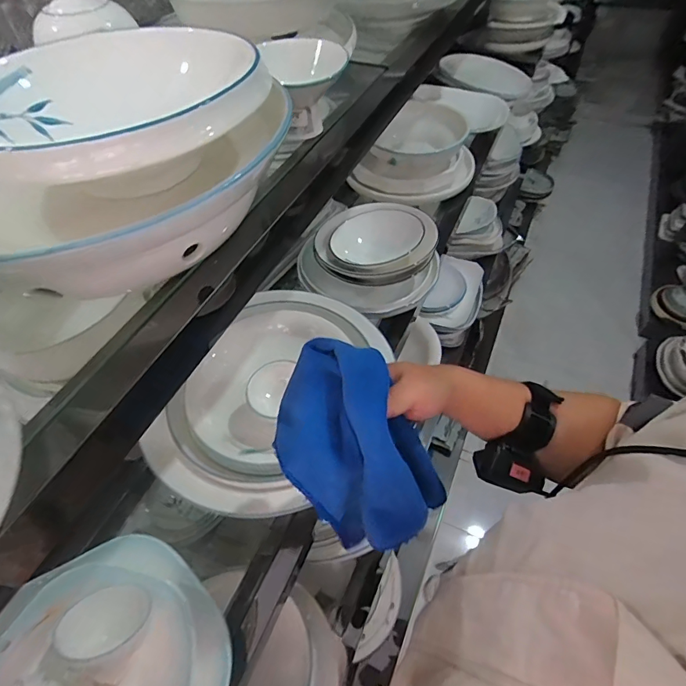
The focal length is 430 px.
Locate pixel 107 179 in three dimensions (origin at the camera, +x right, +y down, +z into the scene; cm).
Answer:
(-18.9, -13.1, 34.7)

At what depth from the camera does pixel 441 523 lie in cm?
155.2

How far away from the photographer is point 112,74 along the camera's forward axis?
1.286 feet

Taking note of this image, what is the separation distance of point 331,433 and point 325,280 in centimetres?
50.3

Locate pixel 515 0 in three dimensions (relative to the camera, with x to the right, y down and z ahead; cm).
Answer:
(57.5, -114.2, 144.0)

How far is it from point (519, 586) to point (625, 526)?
6.9 centimetres

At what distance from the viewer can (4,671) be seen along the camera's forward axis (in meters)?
0.43

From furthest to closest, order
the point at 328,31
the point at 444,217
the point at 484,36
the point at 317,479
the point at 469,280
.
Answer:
the point at 484,36
the point at 469,280
the point at 444,217
the point at 328,31
the point at 317,479

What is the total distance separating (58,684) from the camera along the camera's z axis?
41.2cm

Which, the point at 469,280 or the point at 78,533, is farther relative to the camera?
the point at 469,280

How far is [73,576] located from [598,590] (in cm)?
54.2

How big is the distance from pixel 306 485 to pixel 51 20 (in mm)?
617

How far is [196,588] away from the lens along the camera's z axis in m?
0.50

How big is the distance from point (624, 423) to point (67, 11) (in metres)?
0.76

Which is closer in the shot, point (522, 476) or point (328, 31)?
point (522, 476)

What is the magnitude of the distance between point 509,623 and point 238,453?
38.5cm

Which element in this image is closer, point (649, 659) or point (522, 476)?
point (649, 659)

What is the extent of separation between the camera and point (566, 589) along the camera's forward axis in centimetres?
22.5

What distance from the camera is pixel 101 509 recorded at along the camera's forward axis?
657 millimetres

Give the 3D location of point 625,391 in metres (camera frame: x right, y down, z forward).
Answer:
(1.293, 0.221, 1.975)

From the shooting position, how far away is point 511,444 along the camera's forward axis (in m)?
0.43

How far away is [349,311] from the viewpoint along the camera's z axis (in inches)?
27.48

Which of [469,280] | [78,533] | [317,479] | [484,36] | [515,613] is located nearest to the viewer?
[515,613]
